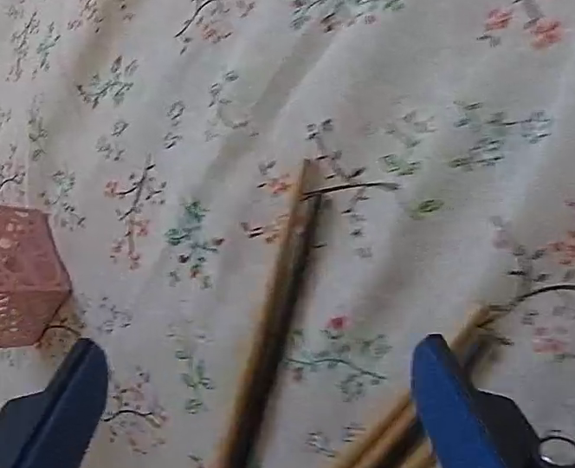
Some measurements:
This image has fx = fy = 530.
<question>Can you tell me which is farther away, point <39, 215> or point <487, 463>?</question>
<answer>point <39, 215></answer>
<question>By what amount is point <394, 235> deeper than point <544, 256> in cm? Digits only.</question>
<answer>3.2</answer>
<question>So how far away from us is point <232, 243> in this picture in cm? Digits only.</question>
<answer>22.8</answer>
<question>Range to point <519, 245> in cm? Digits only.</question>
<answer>15.9</answer>
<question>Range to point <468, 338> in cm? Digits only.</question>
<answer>16.7</answer>
